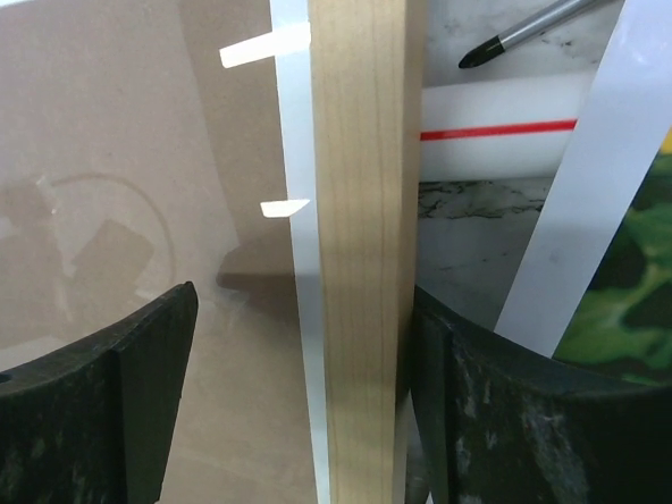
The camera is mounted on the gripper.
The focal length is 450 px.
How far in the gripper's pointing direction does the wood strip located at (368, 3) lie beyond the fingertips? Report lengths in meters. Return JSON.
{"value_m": 0.008}

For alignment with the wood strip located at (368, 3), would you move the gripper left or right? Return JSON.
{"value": "right"}

